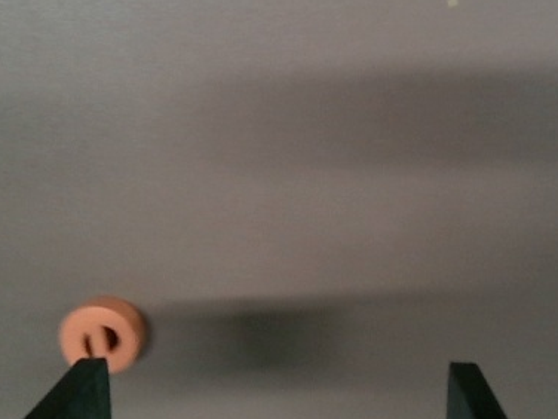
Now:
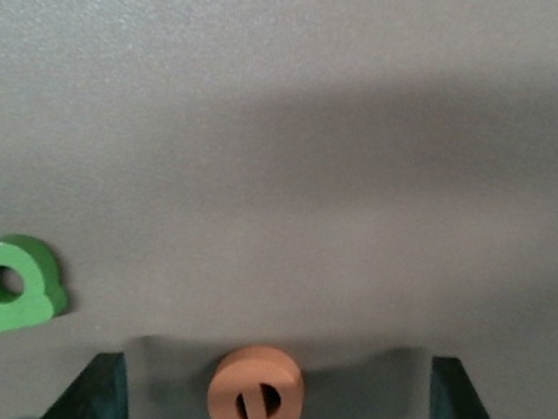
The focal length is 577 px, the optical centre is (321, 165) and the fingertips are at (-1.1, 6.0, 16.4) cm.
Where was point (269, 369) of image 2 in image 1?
[110, 315]
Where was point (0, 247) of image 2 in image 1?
out of view
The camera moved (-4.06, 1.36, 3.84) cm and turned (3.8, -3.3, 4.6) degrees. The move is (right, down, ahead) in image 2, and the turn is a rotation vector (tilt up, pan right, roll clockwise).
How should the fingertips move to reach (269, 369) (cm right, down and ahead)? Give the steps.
Match in image 1: (110, 315)
Lens distortion: small
Corrected for the turn = (110, 315) rotated by (-3.8, 3.3, -4.6) degrees = (157, 369)
Parallax in x = 157 − 269 = -112 px
Pixels from centre = 157 − 321 = -164 px
Depth = (focal length × move right − pixels from centre × move ahead) / parallax = (577 × (-4.06) − (-164) × 3.84) / (-112) = (-2342.62 − (-629.76)) / (-112) = -1712.86 / (-112) = 15.3 cm
Right of the camera = (x − centre x) × depth / focal length = (269 − 321) × 15.3 / 577 = -1.4 cm
Down from the camera = (y − centre y) × depth / focal length = (369 − 165) × 15.3 / 577 = 5.4 cm
Offset = (right, down, depth) − fingertips = (-1.4, 5.4, 15.3) − (-1.1, 6.0, 16.4) = (-0.3, -0.6, -1.1) cm
Would the fingertips close on that exact spot? yes
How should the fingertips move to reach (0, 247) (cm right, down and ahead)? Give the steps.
Match in image 1: out of view, so can't triangulate
Depth ≈ 14.6 cm
Right of the camera = (x − centre x) × depth / focal length = (0 − 321) × 14.6 / 577 = -8.1 cm
Down from the camera = (y − centre y) × depth / focal length = (247 − 165) × 14.6 / 577 = 2.1 cm
Offset = (right, down, depth) − fingertips = (-8.1, 2.1, 14.6) − (-1.1, 6.0, 16.4) = (-7.0, -3.9, -1.8) cm
Would the fingertips close on that exact spot? no
